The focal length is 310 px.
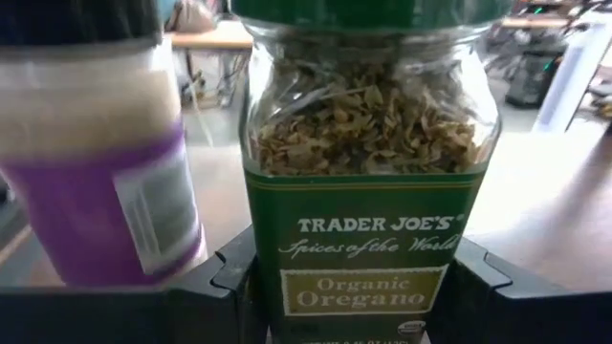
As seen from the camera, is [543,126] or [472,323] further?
[543,126]

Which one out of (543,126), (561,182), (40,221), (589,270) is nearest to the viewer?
(40,221)

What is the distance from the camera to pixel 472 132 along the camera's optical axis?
2.04 inches

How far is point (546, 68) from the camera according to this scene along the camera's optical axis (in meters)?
2.795

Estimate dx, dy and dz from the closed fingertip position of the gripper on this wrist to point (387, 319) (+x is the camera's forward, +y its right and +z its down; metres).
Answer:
(-0.034, 0.009, 0.017)

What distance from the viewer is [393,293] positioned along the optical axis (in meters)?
0.070

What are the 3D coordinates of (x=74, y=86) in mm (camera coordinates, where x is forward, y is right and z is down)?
(68, -52, -20)

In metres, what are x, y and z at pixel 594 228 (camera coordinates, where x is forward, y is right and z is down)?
(0.167, 0.156, 0.030)

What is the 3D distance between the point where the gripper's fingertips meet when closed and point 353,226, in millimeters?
51

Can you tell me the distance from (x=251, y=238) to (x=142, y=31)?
59 millimetres

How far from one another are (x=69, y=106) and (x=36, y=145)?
0.012m

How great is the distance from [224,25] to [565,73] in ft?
6.350

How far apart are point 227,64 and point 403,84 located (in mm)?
3371

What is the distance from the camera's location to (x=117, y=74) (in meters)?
0.073

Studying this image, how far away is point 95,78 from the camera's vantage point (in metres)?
0.070

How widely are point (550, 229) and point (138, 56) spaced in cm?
20.3

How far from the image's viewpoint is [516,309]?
4.9 cm

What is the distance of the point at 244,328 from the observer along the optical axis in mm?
60

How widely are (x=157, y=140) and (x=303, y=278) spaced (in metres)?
0.055

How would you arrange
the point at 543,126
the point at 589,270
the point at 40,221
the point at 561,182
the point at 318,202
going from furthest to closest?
the point at 543,126, the point at 561,182, the point at 589,270, the point at 40,221, the point at 318,202

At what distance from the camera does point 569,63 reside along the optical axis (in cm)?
166.4

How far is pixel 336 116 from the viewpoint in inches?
2.03

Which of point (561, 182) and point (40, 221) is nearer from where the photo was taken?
point (40, 221)

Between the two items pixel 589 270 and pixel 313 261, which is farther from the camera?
pixel 589 270

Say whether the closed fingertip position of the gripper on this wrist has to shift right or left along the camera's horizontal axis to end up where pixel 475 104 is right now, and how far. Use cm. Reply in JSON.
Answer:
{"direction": "right", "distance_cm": 1.8}

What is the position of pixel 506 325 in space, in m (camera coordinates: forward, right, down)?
(0.052, 0.033, 0.025)

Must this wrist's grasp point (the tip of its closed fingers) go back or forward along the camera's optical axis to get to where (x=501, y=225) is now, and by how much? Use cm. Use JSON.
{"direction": "forward", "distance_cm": 5.7}
